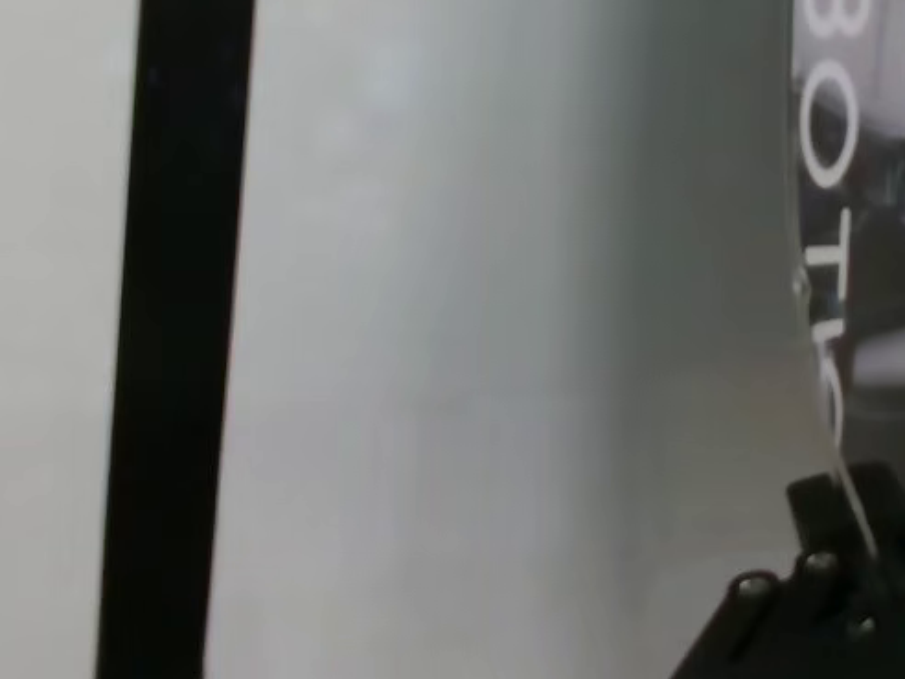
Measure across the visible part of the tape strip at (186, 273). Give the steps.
True size ~ 1.6 cm
Edges: (124, 270), (234, 277)
Apparent size = sqrt((234 - 124)**2 + (277 - 270)**2) = 110 px
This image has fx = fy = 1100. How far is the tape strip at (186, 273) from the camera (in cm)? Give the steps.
Depth = focal length * true size / apparent size = 1100 * 1.6 / 110 = 16.0 cm
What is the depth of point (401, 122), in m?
0.18
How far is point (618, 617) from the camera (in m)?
0.24
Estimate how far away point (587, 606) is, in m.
0.23
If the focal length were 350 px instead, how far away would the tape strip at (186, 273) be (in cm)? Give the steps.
Depth = focal length * true size / apparent size = 350 * 1.6 / 110 = 5.1 cm
